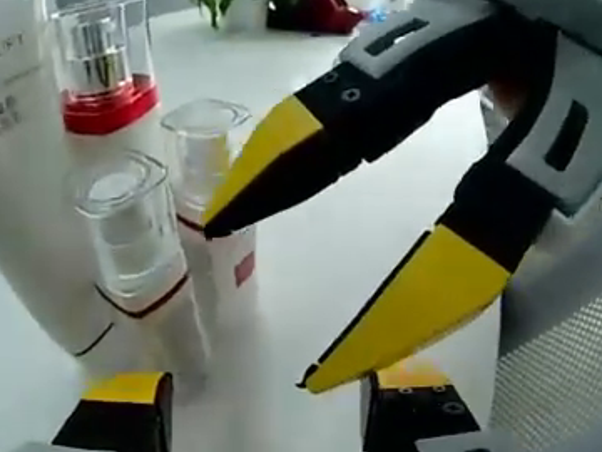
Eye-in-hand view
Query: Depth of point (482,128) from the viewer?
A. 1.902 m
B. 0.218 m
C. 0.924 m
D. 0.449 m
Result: D
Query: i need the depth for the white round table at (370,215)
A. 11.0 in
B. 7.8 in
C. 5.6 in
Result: A
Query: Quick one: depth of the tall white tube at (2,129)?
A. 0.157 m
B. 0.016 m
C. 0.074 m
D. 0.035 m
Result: C
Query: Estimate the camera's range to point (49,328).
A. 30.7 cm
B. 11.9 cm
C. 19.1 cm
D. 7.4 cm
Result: B
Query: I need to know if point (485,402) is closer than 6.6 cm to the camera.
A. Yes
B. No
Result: B
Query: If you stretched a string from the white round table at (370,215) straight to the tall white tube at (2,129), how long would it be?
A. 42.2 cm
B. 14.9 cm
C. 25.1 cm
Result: C
